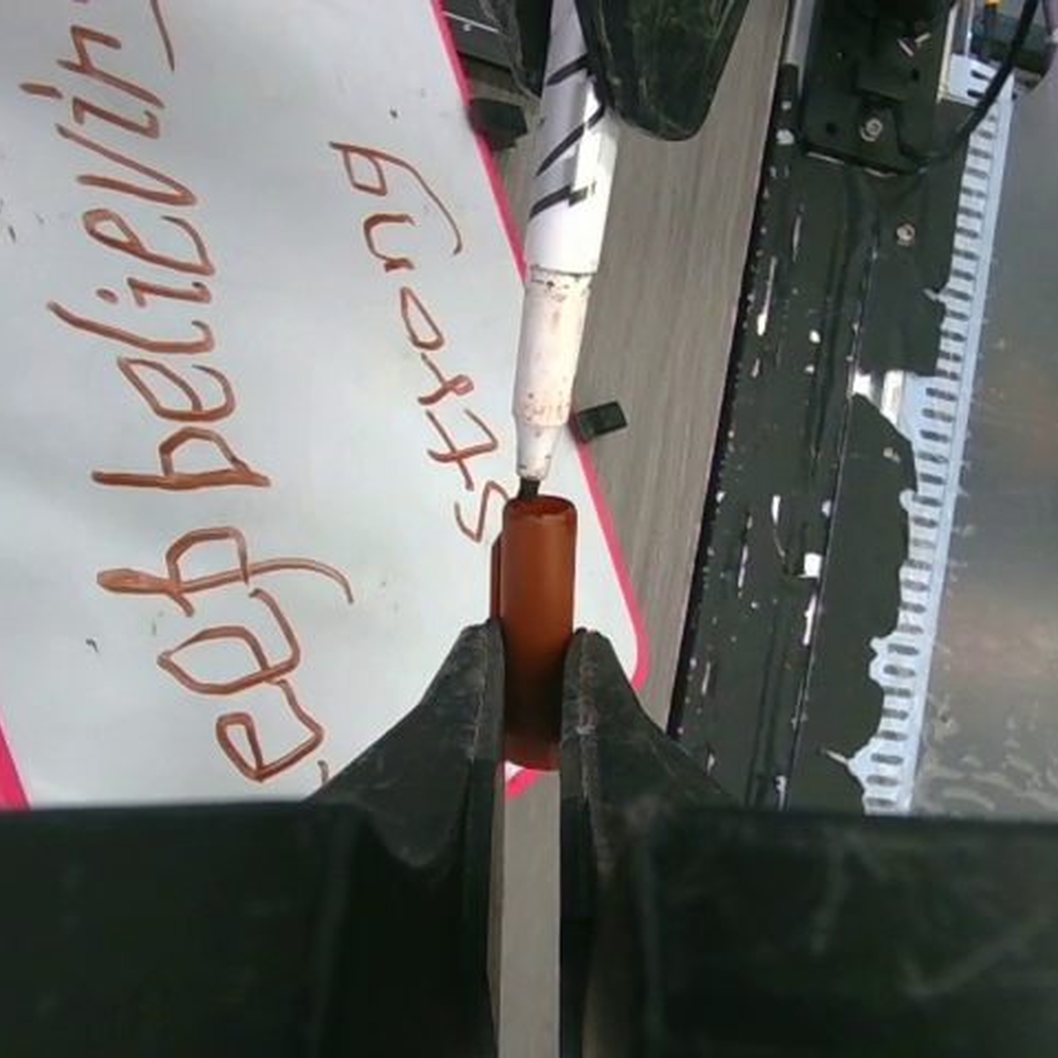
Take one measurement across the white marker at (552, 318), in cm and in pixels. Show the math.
Actual size ≈ 5.5 cm
Edges: (532, 480), (586, 58)
Size in pixels = √((586 − 532)² + (480 − 58)²) = 425 px
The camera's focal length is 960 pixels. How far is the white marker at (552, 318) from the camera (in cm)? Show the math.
Depth = focal length × actual size ÷ size in pixels = 960 × 5.5 ÷ 425 = 12.4 cm
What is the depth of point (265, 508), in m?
0.273
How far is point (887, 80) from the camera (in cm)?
47.9
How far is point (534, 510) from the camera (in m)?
0.137
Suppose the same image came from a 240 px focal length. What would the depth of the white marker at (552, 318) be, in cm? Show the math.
Depth = focal length × actual size ÷ size in pixels = 240 × 5.5 ÷ 425 = 3.1 cm
